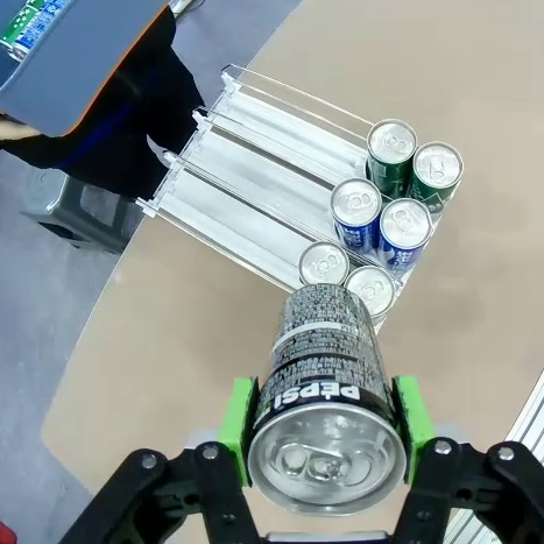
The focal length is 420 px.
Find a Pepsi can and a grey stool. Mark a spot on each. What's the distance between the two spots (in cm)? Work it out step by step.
Pepsi can: pixel (355, 197), depth ≈ 41.1 cm
Grey stool: pixel (53, 200), depth ≈ 115.1 cm
Offset in the image plane ≈ 93.5 cm
Depth offset = 115.1 − 41.1 = 74.0 cm
Total distance = √(offset in the image plane² + depth offset²) = √(93.5² + 74.0²) = 119.2 cm
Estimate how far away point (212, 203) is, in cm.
57.2
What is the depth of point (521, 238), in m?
0.527
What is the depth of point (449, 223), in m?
0.540
